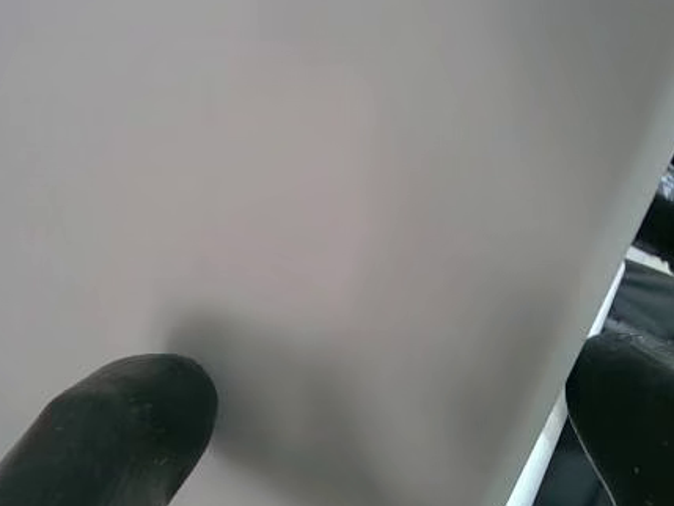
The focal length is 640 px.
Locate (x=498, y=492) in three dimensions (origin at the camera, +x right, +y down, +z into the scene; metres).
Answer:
(0.024, 0.035, 0.092)

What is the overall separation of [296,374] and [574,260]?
44 mm

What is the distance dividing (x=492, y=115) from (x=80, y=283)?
76 millimetres

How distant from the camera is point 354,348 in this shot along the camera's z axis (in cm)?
9.2

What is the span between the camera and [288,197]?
8.8cm

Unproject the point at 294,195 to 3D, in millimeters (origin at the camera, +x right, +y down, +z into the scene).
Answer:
(-6, -8, 87)

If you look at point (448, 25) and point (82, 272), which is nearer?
point (448, 25)

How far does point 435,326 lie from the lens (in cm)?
8.5

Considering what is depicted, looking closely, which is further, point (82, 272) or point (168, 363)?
point (82, 272)

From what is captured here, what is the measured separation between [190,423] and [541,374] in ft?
0.152

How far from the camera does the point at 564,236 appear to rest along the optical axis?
7.5 cm

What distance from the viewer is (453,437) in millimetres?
90

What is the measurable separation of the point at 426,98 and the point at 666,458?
2.00 inches

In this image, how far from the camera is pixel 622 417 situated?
0.081 metres

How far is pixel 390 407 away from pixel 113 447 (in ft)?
0.133

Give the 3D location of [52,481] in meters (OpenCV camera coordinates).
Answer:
(-0.028, 0.022, 0.061)

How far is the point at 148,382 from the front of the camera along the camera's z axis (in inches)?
3.14

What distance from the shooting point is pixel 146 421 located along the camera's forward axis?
75mm

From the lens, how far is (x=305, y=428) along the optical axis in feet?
0.331

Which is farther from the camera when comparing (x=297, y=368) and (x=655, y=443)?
(x=297, y=368)
